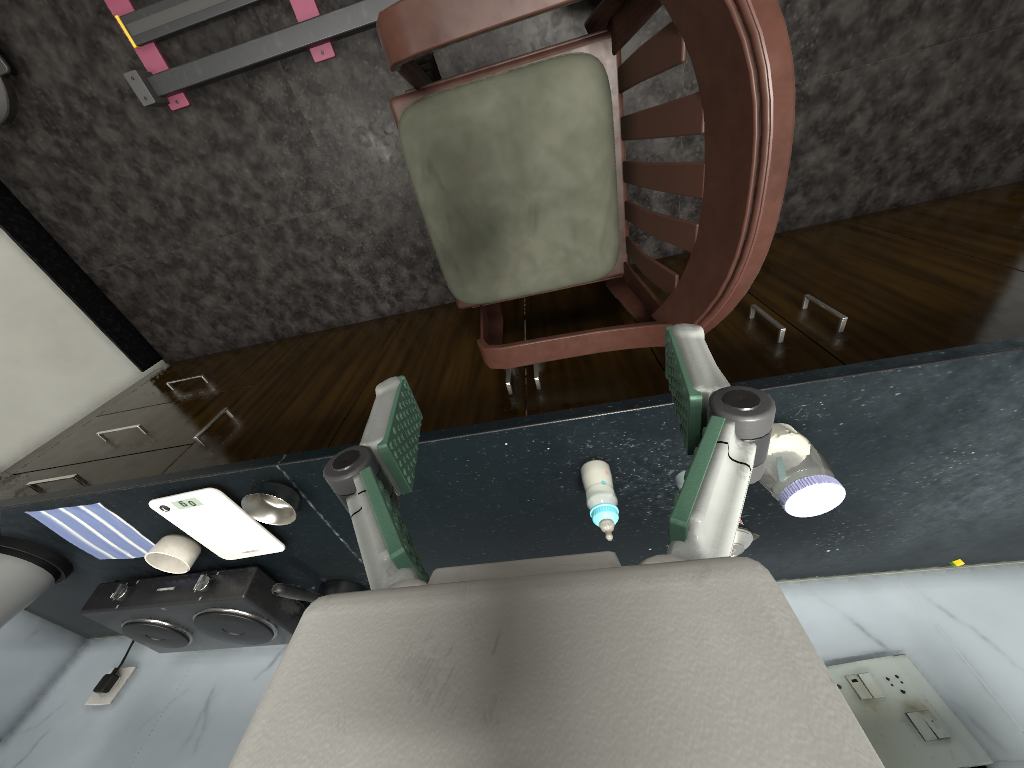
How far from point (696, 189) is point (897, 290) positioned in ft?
2.000

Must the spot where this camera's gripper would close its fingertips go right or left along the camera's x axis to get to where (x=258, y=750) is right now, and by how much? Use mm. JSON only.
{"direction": "left", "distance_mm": 42}

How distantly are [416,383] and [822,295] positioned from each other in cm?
97.0

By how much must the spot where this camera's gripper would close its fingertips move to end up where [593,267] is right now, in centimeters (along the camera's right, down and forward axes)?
(16.4, -24.7, 61.9)

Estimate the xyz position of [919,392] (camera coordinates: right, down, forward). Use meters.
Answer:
(0.600, 0.013, 0.536)

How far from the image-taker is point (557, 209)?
28.41 inches

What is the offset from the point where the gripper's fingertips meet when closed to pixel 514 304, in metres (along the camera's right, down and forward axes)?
(-0.001, -0.257, 1.027)

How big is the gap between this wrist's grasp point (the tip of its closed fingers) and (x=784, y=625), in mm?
119

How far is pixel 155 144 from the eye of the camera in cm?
107.5

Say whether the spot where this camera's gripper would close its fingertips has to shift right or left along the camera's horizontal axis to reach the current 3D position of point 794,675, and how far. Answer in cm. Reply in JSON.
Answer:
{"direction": "right", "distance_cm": 2.3}

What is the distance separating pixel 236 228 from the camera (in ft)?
3.963

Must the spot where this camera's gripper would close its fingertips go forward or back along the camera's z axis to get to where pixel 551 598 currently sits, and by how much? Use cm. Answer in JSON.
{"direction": "back", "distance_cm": 10.3}

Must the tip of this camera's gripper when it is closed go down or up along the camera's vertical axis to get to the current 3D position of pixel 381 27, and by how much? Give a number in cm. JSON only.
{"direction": "up", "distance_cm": 46.1}

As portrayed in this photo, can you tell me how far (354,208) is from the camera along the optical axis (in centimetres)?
116.4

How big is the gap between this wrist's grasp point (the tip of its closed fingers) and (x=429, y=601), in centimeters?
10.8

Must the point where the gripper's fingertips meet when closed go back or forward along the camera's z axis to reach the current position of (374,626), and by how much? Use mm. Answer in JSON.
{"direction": "back", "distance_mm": 101}

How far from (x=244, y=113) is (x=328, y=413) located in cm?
89.7

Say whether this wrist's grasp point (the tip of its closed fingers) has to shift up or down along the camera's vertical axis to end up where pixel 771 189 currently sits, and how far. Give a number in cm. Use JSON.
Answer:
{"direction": "up", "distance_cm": 22.9}

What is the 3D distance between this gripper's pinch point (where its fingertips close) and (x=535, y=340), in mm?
573

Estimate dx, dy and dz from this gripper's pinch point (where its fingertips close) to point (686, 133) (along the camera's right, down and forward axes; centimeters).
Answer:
(23.5, -35.0, 35.3)
